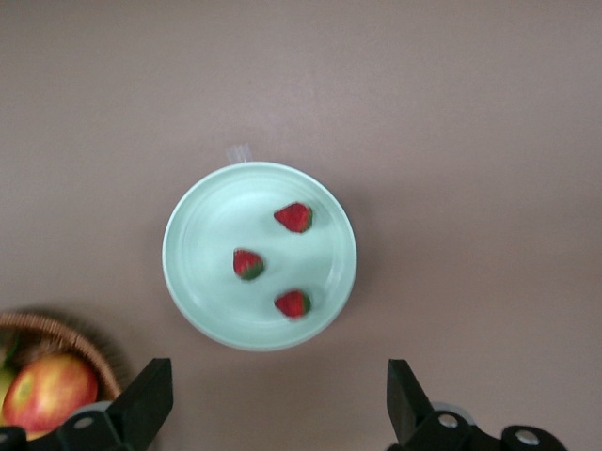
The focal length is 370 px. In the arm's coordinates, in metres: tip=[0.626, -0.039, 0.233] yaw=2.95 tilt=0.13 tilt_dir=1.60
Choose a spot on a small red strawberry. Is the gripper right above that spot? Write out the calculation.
Small red strawberry: at (295, 216)
Spot straight below the gripper: (287, 240)
Offset right in the image ≈ 0.009 m
Offset up in the image ≈ 0.030 m
Image right, in the arm's axes = (cos(yaw), sin(yaw)) = (cos(2.95), sin(2.95)) = (-0.982, 0.190)
Image up, in the arm's axes = (-sin(yaw), cos(yaw)) = (-0.190, -0.982)
Move = offset right * image right + offset up * image up = 0.009 * (-0.982, 0.190) + 0.030 * (-0.190, -0.982) = (-0.015, -0.028) m
Target = tip + move = (0.626, -0.039) + (-0.015, -0.028) = (0.611, -0.067) m
Length of the move = sqrt((-0.015)^2 + (-0.028)^2) = 0.032 m
Lined up (within 0.02 m)? 0.032 >= 0.02, so no
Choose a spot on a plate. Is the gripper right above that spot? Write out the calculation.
Plate: at (224, 213)
Spot straight below the gripper: (287, 240)
Offset right in the image ≈ -0.065 m
Offset up in the image ≈ 0.031 m
Image right, in the arm's axes = (cos(yaw), sin(yaw)) = (cos(2.95), sin(2.95)) = (-0.982, 0.190)
Image up, in the arm's axes = (-sin(yaw), cos(yaw)) = (-0.190, -0.982)
Move = offset right * image right + offset up * image up = -0.065 * (-0.982, 0.190) + 0.031 * (-0.190, -0.982) = (0.058, -0.043) m
Target = tip + move = (0.626, -0.039) + (0.058, -0.043) = (0.684, -0.082) m
Length of the move = sqrt(0.058^2 + (-0.043)^2) = 0.072 m
Lined up (within 0.02 m)? 0.072 >= 0.02, so no
